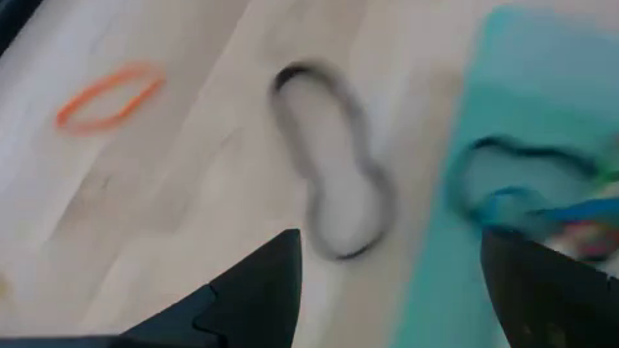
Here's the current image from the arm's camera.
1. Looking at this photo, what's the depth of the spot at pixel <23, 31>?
Around 34 cm
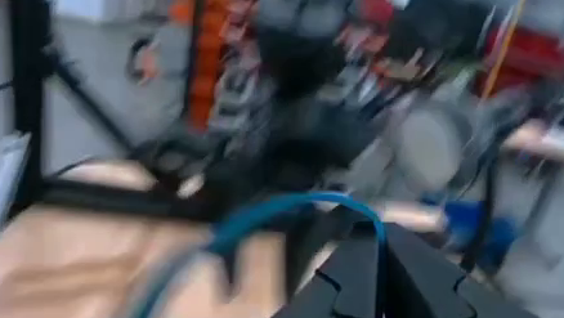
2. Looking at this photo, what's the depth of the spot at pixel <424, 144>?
Around 47 cm
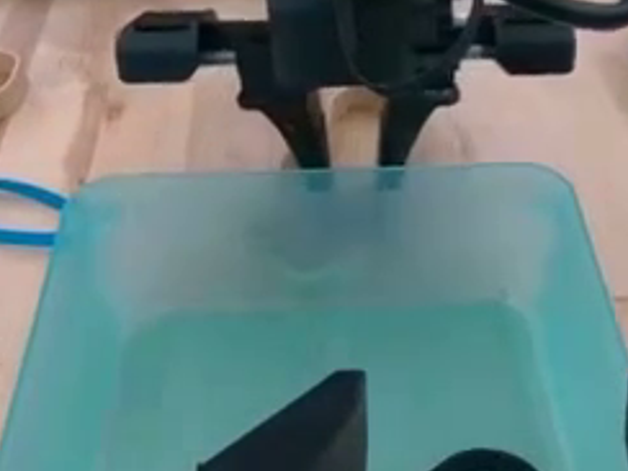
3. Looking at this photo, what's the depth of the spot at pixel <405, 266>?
Around 34 cm
